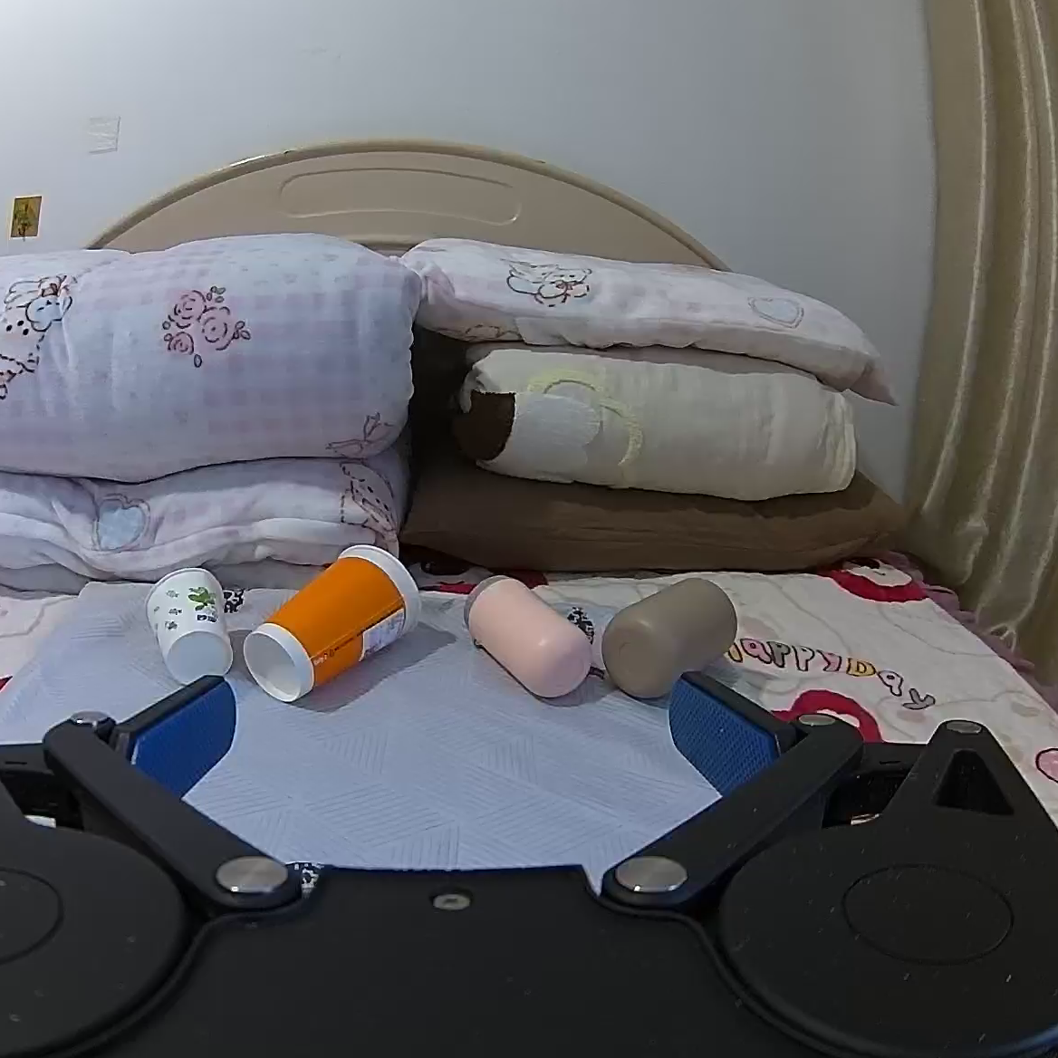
how wide would u say the pink cup at (528,635) is
(A) 98mm
(B) 167mm
(C) 58mm

C

What's the spatial distance between the taupe cup at (668,635) and the pink cup at (528,635)?
(A) 159mm
(B) 102mm
(C) 66mm

B

